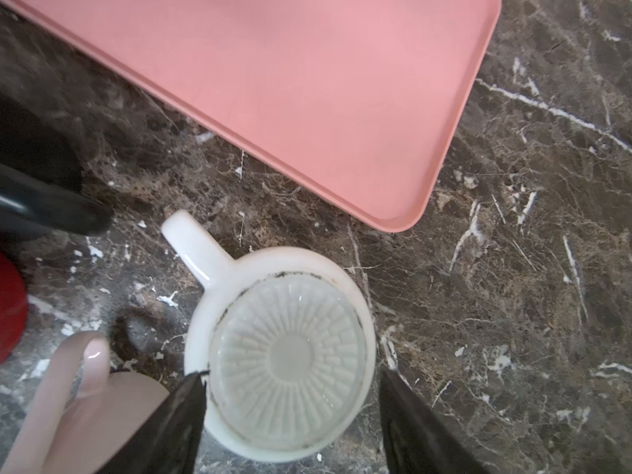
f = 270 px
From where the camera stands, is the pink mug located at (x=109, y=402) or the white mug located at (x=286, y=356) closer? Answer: white mug
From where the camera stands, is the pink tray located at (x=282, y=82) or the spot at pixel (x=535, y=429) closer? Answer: pink tray located at (x=282, y=82)
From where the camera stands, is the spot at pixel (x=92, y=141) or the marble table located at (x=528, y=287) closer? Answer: spot at pixel (x=92, y=141)
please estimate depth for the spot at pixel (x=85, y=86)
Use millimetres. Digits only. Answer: 170
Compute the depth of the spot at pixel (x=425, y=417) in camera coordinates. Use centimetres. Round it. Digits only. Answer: 7
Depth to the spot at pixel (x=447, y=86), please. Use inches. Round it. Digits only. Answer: 10
